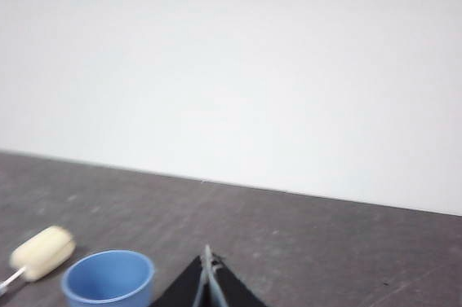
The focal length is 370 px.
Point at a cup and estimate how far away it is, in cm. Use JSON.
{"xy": [107, 289], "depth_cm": 37.6}
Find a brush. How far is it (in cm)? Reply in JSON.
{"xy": [46, 253], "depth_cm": 50.2}
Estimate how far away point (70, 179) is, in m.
0.826
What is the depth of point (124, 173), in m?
0.871
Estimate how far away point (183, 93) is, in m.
0.770
